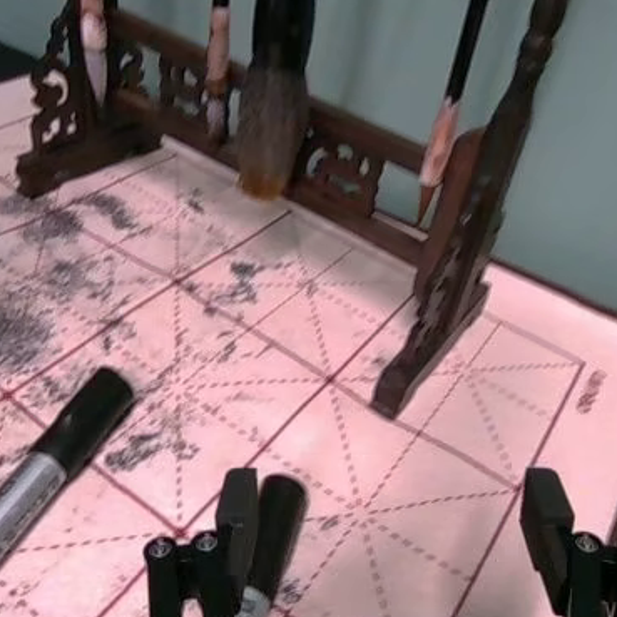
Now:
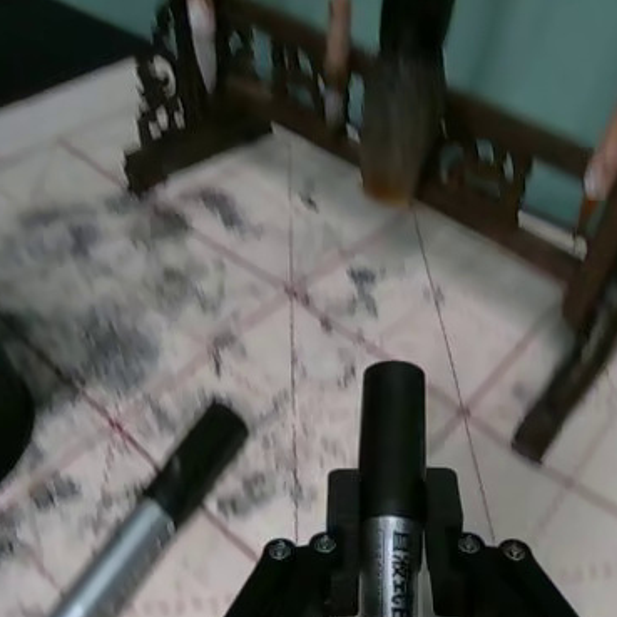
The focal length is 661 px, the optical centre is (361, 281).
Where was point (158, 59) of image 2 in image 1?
[51, 71]
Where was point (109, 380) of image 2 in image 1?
[0, 358]
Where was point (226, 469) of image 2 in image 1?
[114, 430]
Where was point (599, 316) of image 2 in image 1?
[436, 287]
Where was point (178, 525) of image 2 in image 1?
[68, 476]
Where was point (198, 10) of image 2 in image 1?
[90, 28]
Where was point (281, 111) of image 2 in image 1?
[168, 122]
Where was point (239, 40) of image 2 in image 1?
[130, 58]
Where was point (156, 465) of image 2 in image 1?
[46, 427]
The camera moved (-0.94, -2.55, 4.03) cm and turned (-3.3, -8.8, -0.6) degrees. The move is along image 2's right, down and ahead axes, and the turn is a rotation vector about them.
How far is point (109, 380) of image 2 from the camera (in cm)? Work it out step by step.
Same point in image 1: (0, 358)
Lens distortion: small
Without the rotation = (0, 358) rotated by (3.3, 8.8, 0.6) degrees = (123, 313)
Shift in y = 313 - 380 = -67 px
Pixels from centre = 313 - 281 = 32 px
Depth = (focal length · move down - pixels from centre · move ahead) / shift = (661 · (-2.55) - 32 · 4.03) / (-67) = (-1685.55 - 128.96) / (-67) = -1814.51 / (-67) = 27.1 cm
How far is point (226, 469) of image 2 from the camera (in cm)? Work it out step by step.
Same point in image 1: (114, 430)
Lens distortion: small
Without the rotation = (114, 430) rotated by (3.3, 8.8, 0.6) degrees = (225, 383)
Shift in y = 383 - 469 = -86 px
Pixels from centre = 383 - 281 = 102 px
Depth = (focal length · move down - pixels from centre · move ahead) / shift = (661 · (-2.55) - 102 · 4.03) / (-86) = (-1685.55 - 411.06) / (-86) = -2096.61 / (-86) = 24.4 cm
